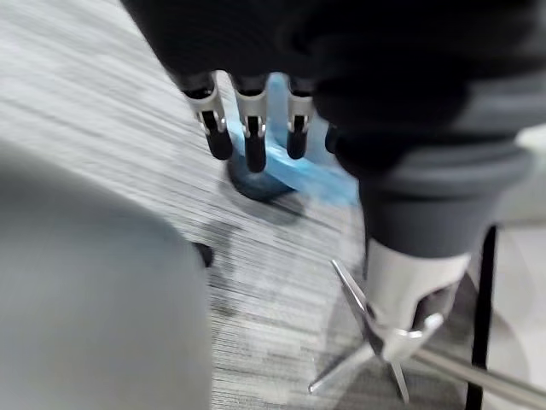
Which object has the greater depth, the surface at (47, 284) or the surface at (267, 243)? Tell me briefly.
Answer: The farther one is the surface at (267, 243).
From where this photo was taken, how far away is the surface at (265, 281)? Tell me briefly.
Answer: I'd estimate 624 mm.
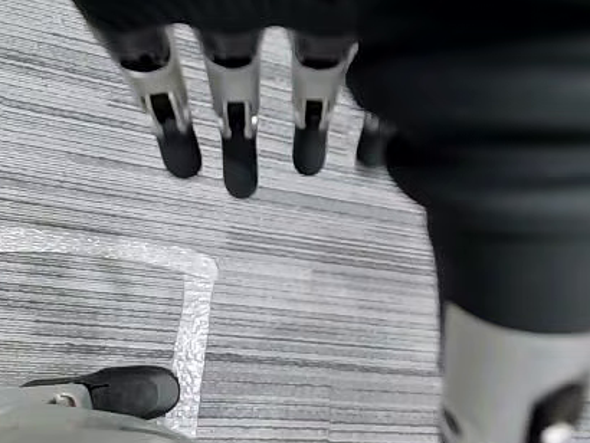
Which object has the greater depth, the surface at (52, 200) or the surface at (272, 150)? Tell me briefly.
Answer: The farther one is the surface at (272, 150).
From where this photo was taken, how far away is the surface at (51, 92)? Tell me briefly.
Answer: I'd estimate 562 mm.
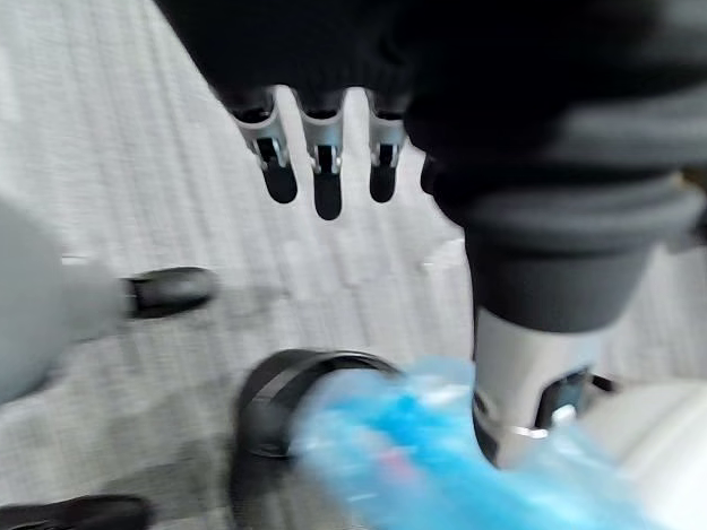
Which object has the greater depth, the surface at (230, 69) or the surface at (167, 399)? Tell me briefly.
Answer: The farther one is the surface at (167, 399).
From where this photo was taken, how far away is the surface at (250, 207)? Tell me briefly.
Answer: I'd estimate 579 mm.
